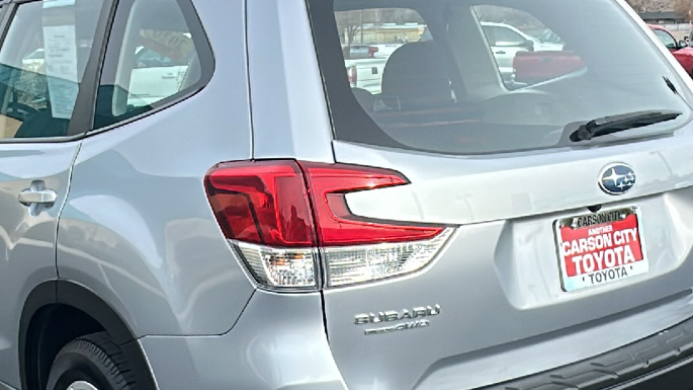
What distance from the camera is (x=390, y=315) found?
2.37 m

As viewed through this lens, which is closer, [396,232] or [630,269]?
[396,232]

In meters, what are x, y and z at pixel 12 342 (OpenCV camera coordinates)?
(-1.07, 0.47, 3.27)

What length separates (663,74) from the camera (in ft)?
10.8

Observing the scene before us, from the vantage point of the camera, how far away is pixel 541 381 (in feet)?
8.52

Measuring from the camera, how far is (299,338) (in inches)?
91.1

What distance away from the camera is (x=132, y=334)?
8.54 feet

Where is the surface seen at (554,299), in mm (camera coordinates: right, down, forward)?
(526, 265, 2658)

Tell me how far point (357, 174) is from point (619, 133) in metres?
0.91

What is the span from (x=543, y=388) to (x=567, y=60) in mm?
1040

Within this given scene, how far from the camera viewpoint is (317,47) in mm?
2544

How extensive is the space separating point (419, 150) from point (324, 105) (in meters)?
0.25

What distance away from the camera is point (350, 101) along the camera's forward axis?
2.50 m

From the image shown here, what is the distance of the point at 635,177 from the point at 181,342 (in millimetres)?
1282

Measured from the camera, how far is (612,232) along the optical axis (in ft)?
9.24

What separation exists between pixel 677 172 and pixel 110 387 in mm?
1672

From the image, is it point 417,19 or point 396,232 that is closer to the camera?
point 396,232

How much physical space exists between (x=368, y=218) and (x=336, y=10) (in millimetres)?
598

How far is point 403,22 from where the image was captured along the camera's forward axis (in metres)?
2.89

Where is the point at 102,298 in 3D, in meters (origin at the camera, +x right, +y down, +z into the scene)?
(-0.64, 0.27, 2.69)
